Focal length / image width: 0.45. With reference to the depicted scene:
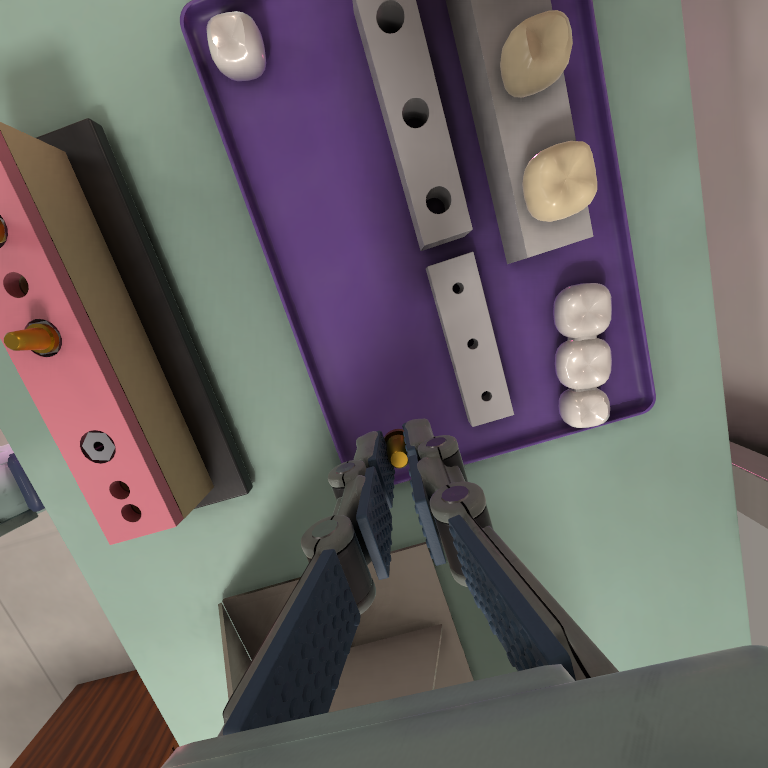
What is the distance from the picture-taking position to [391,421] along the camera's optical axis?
0.937 feet

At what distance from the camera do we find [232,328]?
0.902 feet

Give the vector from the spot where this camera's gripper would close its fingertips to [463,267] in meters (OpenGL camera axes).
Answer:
(0.047, 0.116, -0.080)

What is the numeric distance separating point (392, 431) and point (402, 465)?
0.020 meters

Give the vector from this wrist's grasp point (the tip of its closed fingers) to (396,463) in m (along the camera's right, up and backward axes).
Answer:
(-0.001, -0.001, -0.006)

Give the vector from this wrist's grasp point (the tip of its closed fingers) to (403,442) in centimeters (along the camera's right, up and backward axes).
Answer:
(0.3, 0.8, -1.2)

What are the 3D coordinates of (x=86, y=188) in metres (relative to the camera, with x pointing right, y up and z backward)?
(-0.196, 0.129, -0.241)

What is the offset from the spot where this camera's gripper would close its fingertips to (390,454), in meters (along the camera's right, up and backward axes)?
(-0.004, 0.004, -0.006)

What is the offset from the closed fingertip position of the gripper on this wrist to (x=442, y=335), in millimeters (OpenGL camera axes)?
(36, 73, -104)

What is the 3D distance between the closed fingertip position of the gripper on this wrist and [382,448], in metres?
0.012

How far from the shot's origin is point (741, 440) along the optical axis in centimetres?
36.6

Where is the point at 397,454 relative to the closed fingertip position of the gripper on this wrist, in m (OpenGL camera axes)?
(-0.001, 0.004, -0.005)

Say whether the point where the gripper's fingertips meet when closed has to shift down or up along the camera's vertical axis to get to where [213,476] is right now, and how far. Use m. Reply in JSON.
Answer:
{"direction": "down", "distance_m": 0.035}

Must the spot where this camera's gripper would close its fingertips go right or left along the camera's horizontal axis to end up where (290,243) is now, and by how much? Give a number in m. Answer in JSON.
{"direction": "left", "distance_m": 0.073}

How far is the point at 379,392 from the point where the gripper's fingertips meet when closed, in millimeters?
119

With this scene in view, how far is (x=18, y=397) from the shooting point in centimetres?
28.9

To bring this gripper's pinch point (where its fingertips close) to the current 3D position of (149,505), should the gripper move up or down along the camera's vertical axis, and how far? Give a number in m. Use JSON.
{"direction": "down", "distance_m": 0.041}

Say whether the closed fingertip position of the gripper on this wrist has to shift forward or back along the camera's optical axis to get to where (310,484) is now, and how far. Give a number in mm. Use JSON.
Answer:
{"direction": "forward", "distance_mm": 136}
